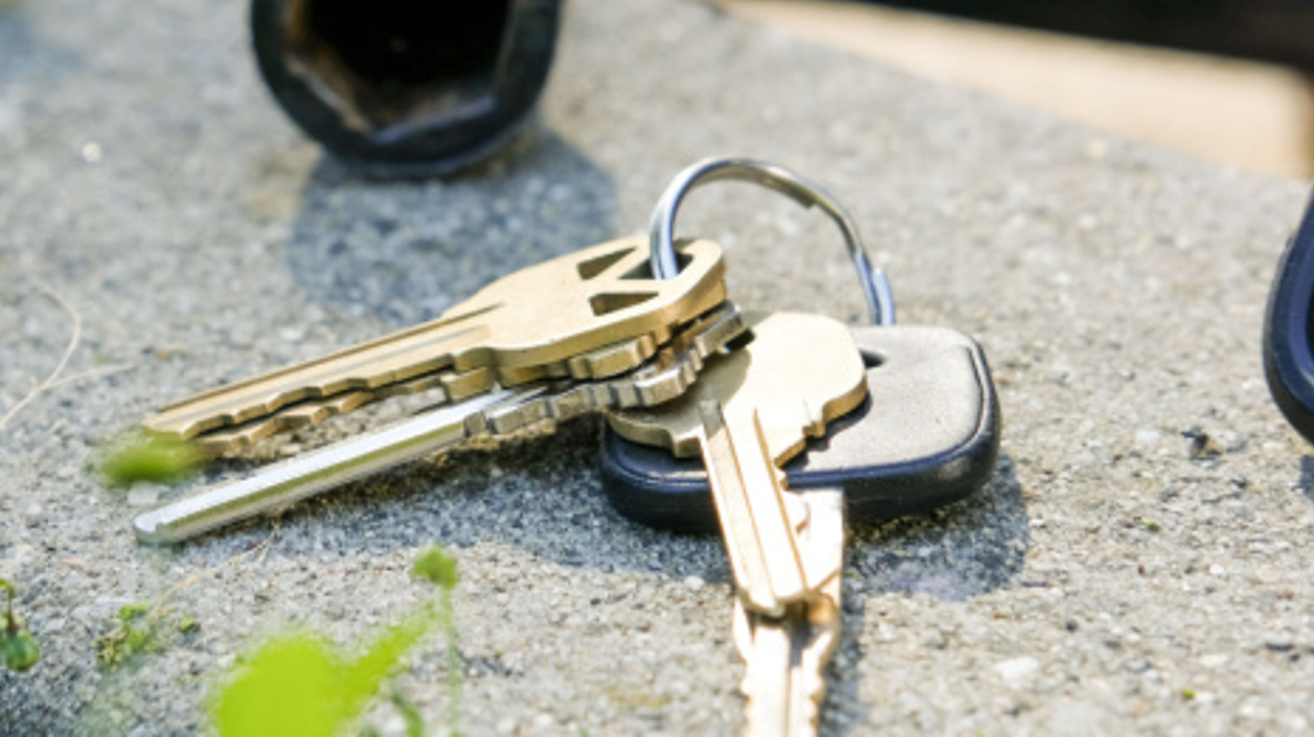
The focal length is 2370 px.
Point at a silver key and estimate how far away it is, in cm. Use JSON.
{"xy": [442, 433], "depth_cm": 19.3}
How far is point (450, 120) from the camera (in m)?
0.24
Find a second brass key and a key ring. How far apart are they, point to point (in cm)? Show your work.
Second brass key: at (495, 334), depth ~ 19.6 cm
Key ring: at (792, 193), depth ~ 21.4 cm
Offset across the image ~ 3.0 cm
Depth offset = 21.4 - 19.6 = 1.8 cm
Straight-line distance = sqrt(offset across the image**2 + depth offset**2) = sqrt(3.0**2 + 1.8**2) = 3.5 cm
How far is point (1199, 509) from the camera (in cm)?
19.1
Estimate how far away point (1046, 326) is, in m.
0.22
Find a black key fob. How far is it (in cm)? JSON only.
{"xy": [854, 450], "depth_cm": 18.6}
